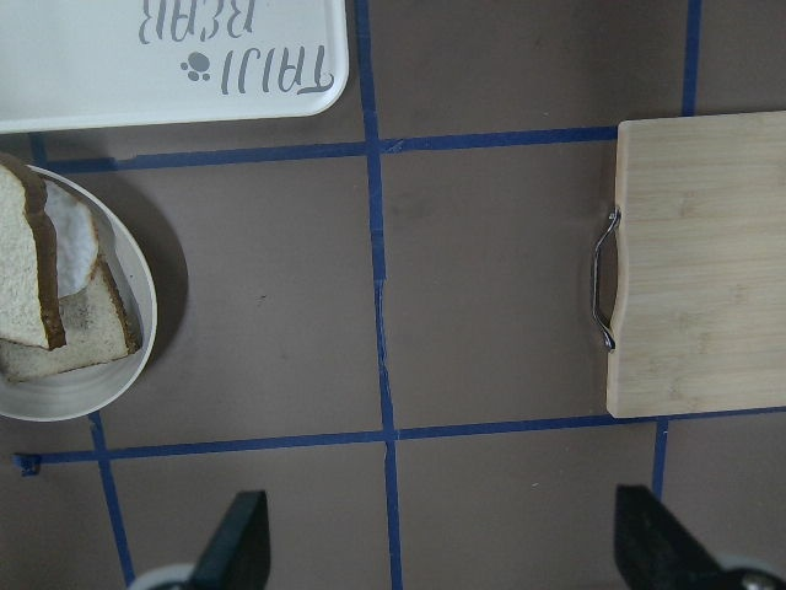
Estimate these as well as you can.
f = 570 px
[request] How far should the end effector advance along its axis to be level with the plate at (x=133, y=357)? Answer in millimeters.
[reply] 284
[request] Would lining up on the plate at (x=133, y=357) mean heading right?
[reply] No.
